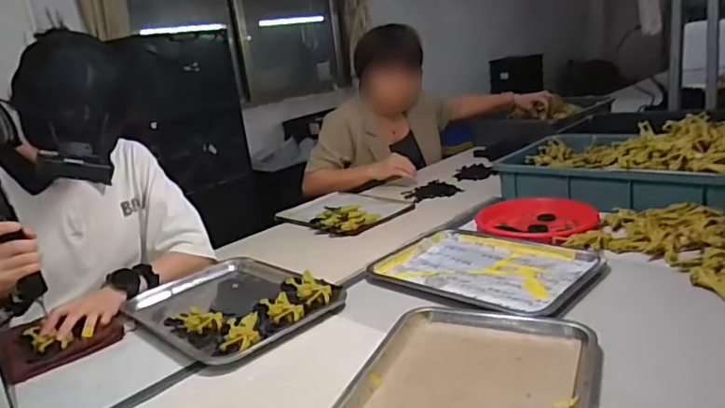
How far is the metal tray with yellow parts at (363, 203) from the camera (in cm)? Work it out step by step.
Opposite edges: (276, 213), (406, 212)
True span ≈ 32.6 cm
Apparent span = √((406 - 276)² + (213 - 212)²) = 130 px
Focal length ≈ 550 px
Depth = focal length · true span / apparent span = 550 · 32.6 / 130 = 137.9 cm
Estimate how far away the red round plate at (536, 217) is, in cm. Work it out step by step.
Opposite edges: (474, 219), (600, 219)
True span ≈ 25.9 cm
Apparent span = 600 - 474 = 126 px
Depth = focal length · true span / apparent span = 550 · 25.9 / 126 = 113.1 cm
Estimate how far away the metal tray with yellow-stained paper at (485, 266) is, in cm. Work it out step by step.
Opposite edges: (366, 269), (604, 260)
True span ≈ 42.0 cm
Apparent span = √((604 - 366)² + (269 - 260)²) = 238 px
Depth = focal length · true span / apparent span = 550 · 42.0 / 238 = 97.1 cm
